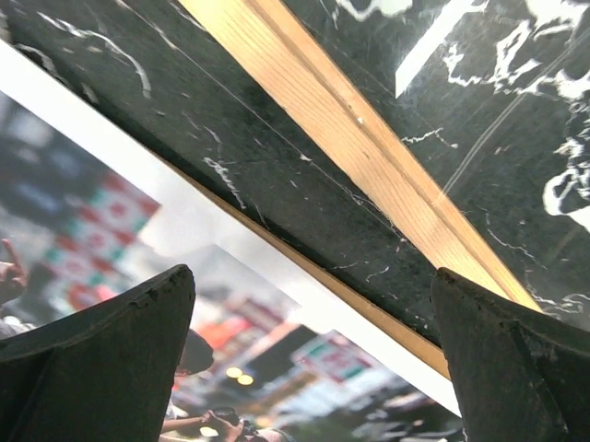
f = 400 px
Is the spot at (414,261) nearer the camera than the spot at (349,424), or is it the reverse? Tell me briefly.
The spot at (414,261) is the nearer one.
What's the distance to the spot at (474,260) from the camera position (cm)? Tell me briefly.
Roughly 17.7 centimeters.
For this image, determine the depth of the spot at (552,302). In cm, please. Tell me briefly.
I'd estimate 19.5 centimeters.
The spot at (275,20) — depth (cm)? Tell me briefly.
13.2 centimeters.
distance camera the spot at (483,244)
In cm, please. Tell me briefly.
Maybe 17.4 centimeters.
